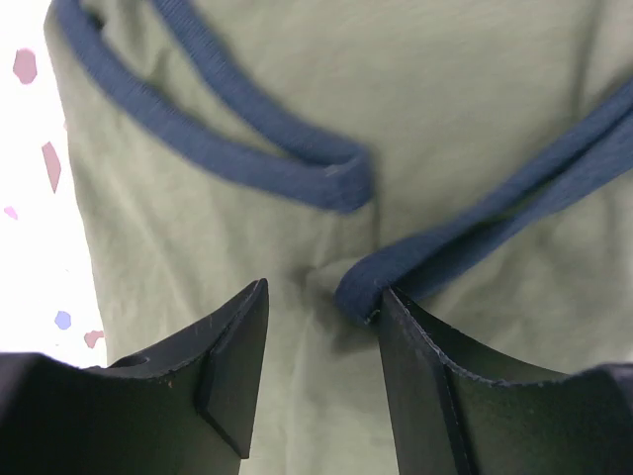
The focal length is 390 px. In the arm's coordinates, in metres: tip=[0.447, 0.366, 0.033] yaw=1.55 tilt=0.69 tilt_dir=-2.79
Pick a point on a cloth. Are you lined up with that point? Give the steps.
Cloth: pixel (453, 89)
Spot straight below the gripper: (328, 281)
Error right in the image ≈ 0.043 m
Error up in the image ≈ 0.072 m
Image right, in the arm's axes = (cos(yaw), sin(yaw)) = (cos(1.55), sin(1.55)) = (0.021, 1.000)
Image up, in the arm's axes = (-sin(yaw), cos(yaw)) = (-1.000, 0.021)
Move = error right × image right + error up × image up = 0.043 × (0.021, 1.000) + 0.072 × (-1.000, 0.021) = (-0.071, 0.045) m
Target = tip + move = (0.447, 0.366) + (-0.071, 0.045) = (0.376, 0.411) m
Length of the move = √((-0.071)² + 0.045²) = 0.084 m
Lined up (within 0.02 m)? 0.084 ≥ 0.02, so no
